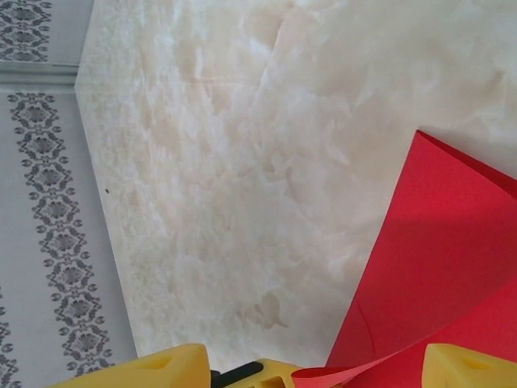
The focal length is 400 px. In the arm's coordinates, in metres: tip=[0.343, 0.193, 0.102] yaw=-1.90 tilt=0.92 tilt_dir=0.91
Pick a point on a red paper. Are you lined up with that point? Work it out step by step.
Red paper: at (483, 264)
Spot straight below the gripper: (502, 276)
Offset right in the image: about -0.008 m
Offset up in the image: about 0.002 m
Image right, in the arm's axes = (cos(yaw), sin(yaw)) = (cos(-1.90), sin(-1.90)) = (-0.323, -0.946)
Image up, in the arm's axes = (-sin(yaw), cos(yaw)) = (0.946, -0.323)
Move = offset right * image right + offset up * image up = -0.008 * (-0.323, -0.946) + 0.002 * (0.946, -0.323) = (0.004, 0.007) m
New position = tip + move = (0.343, 0.193) + (0.004, 0.007) = (0.347, 0.200) m
Length of the move = sqrt(0.004^2 + 0.007^2) = 0.008 m
Lined up (within 0.02 m)? 0.008 < 0.02, so yes
